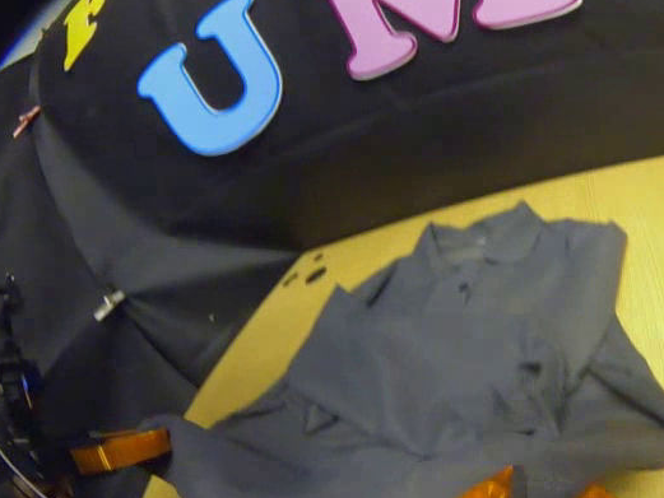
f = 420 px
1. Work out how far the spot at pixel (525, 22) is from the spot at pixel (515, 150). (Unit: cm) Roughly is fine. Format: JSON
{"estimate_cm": 25}
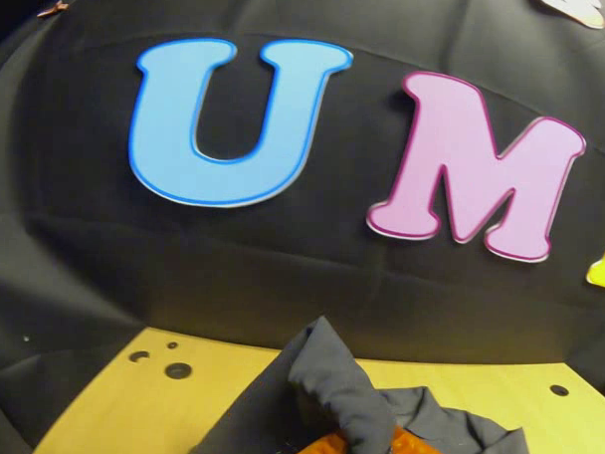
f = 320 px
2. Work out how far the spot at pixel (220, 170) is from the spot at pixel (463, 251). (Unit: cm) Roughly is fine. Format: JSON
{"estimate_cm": 41}
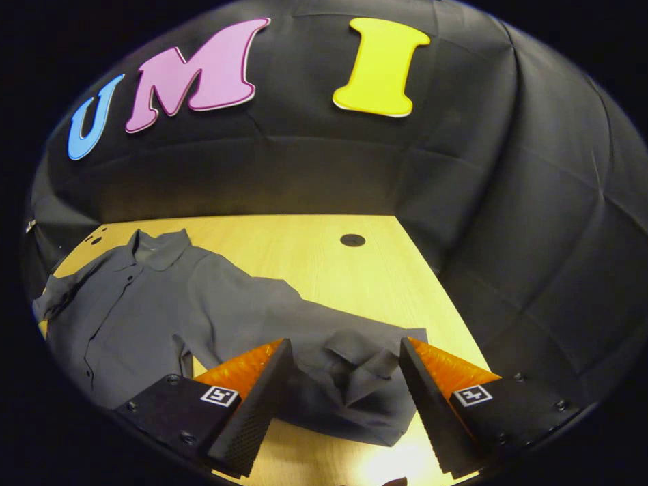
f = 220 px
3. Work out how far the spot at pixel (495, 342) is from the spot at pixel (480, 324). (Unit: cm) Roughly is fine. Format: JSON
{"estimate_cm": 9}
